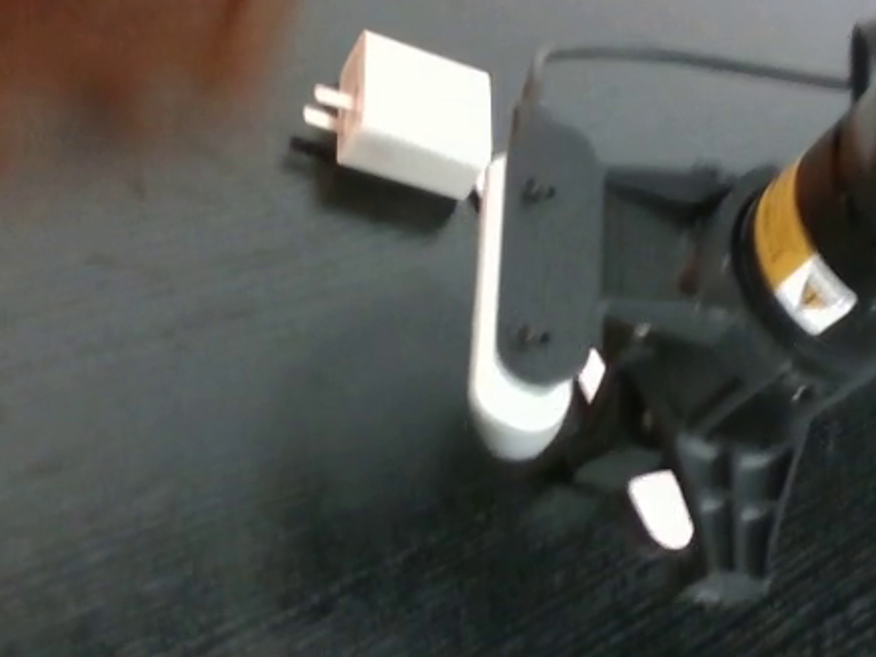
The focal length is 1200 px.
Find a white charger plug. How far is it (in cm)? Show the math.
Pixel: (402, 112)
Opposite edges: (382, 178), (426, 50)
Apparent size = sqrt((426 - 382)^2 + (178 - 50)^2) = 135 px
Real size: about 5.1 cm
Distance from the camera = focal length * real size / apparent size = 1200 * 5.1 / 135 = 45.3 cm
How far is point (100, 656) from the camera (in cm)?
34.4
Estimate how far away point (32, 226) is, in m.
0.393
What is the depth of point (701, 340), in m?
0.339
